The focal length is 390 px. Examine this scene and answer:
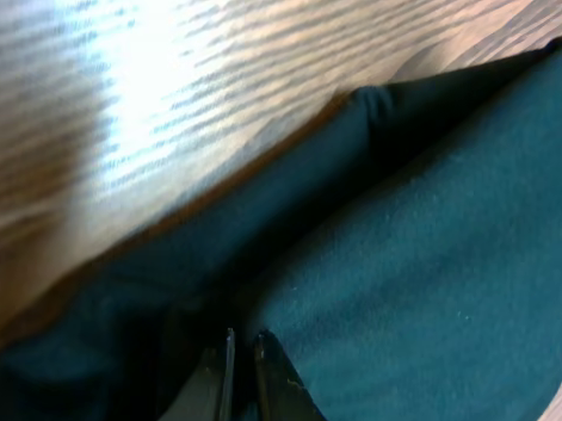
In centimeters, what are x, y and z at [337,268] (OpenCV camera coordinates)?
(2.1, 2.2, 14.8)

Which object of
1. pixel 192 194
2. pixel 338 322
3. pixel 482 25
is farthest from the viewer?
pixel 482 25

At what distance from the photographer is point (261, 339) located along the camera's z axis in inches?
3.34

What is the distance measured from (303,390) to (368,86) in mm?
127

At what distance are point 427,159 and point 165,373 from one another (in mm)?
131

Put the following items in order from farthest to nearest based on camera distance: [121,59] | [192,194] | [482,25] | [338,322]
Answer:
1. [482,25]
2. [338,322]
3. [192,194]
4. [121,59]

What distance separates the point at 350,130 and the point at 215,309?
3.37 inches

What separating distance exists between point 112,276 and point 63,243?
0.018 m

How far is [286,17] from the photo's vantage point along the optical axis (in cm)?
13.6

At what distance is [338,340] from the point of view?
6.31 inches

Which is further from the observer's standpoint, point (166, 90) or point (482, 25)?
point (482, 25)

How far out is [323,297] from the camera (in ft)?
0.485

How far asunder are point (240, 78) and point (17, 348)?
0.370 ft

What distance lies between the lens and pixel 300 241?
0.490 ft

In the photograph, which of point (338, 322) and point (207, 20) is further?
point (338, 322)

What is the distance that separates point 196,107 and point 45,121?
4.5 centimetres

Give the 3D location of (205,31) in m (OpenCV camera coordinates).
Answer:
(-0.024, -0.058, 0.123)

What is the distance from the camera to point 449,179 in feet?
0.553

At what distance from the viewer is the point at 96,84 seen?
0.360 feet

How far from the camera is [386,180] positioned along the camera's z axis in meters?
0.164

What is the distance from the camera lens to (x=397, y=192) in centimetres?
15.8

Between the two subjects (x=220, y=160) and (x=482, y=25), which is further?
(x=482, y=25)

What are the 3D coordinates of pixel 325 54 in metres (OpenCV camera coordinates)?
(0.016, -0.059, 0.147)
